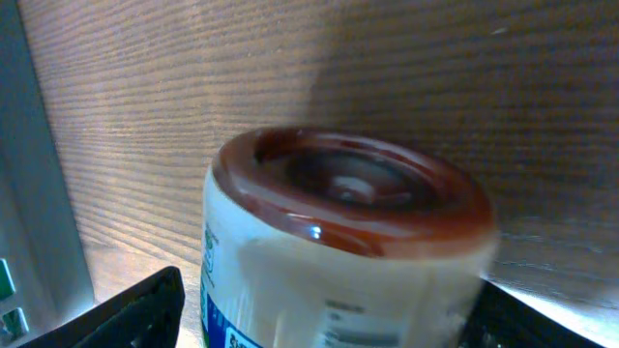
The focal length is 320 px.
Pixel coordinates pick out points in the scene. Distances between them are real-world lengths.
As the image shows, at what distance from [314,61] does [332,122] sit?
22 millimetres

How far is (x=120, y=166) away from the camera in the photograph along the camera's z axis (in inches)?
7.41

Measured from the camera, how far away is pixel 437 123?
9.4 cm

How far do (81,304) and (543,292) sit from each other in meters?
0.308

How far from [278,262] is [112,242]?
20.5 centimetres

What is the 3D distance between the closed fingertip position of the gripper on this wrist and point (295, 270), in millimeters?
35

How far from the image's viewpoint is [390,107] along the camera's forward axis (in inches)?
3.94

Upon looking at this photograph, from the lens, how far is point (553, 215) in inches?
3.35

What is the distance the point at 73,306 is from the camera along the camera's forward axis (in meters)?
0.245

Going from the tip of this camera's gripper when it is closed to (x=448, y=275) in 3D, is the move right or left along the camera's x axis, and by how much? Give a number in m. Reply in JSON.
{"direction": "right", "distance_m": 0.030}

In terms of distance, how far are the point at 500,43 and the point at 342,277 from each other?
0.237 ft

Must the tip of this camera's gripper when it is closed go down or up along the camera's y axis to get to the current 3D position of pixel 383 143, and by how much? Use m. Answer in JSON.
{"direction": "up", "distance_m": 0.043}

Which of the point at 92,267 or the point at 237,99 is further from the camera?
the point at 92,267

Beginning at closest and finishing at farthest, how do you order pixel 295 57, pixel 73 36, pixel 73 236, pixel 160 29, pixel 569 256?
1. pixel 569 256
2. pixel 295 57
3. pixel 160 29
4. pixel 73 36
5. pixel 73 236

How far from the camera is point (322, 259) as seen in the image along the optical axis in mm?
62

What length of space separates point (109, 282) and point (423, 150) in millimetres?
252

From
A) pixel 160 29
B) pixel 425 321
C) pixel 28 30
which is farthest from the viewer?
pixel 28 30

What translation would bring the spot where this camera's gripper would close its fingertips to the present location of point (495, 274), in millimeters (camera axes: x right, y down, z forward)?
(58, -3, 1)

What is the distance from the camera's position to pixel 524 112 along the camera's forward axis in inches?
3.26

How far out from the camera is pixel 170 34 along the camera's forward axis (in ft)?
0.458

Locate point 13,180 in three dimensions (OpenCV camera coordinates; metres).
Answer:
(-0.190, 0.004, 0.197)

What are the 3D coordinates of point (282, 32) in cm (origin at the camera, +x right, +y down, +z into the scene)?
(-1.1, -5.1, 11.2)

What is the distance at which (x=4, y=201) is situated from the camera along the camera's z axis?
19.5cm

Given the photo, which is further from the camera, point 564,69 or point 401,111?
point 401,111

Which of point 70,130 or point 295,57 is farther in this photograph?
point 70,130

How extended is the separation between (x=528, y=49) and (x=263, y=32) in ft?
0.277

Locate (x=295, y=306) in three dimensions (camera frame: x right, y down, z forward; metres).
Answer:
(-0.003, 0.027, 0.063)
